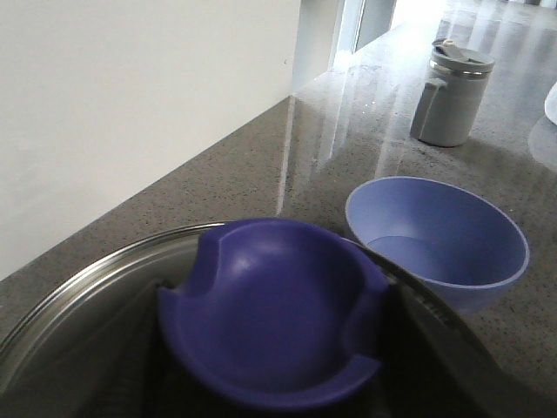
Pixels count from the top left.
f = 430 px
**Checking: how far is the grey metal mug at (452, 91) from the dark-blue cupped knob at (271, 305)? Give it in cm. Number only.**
55.3

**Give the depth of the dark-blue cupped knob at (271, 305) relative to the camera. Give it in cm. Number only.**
11.5

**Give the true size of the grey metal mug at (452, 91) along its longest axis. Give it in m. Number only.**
0.144

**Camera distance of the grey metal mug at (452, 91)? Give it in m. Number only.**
0.586

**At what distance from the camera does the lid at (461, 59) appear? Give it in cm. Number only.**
59.3

